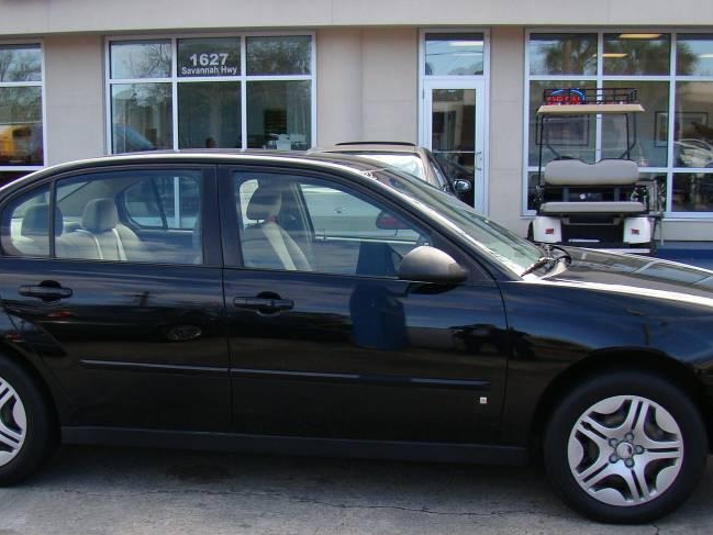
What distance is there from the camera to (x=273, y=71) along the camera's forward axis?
15218 millimetres

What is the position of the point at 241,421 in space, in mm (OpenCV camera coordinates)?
(-542, 723, 4699)

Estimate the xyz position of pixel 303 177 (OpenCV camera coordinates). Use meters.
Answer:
(-0.25, -0.43, 4.85)

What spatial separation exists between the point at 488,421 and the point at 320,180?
1.38 metres

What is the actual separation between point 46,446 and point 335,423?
1.46m

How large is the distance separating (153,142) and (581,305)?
1208cm

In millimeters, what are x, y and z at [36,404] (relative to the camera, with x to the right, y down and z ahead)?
(-1552, 666, 4812)

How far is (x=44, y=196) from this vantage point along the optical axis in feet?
16.4

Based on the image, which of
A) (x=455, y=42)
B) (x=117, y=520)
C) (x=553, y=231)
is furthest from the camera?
(x=455, y=42)

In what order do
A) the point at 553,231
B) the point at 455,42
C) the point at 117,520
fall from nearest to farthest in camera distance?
1. the point at 117,520
2. the point at 553,231
3. the point at 455,42

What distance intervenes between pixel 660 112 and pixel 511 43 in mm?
2484

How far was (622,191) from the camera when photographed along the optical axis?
1213 centimetres

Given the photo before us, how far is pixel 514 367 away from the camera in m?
4.48

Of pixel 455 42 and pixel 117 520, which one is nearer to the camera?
pixel 117 520

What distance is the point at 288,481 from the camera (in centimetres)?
508

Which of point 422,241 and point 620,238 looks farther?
point 620,238

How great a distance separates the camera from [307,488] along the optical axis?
4985mm

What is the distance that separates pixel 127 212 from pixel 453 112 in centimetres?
1060

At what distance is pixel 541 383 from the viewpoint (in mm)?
4471

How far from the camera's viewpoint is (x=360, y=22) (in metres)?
14.4

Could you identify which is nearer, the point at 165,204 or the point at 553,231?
the point at 165,204

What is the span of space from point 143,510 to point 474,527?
1.54m

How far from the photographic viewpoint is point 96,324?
475 centimetres
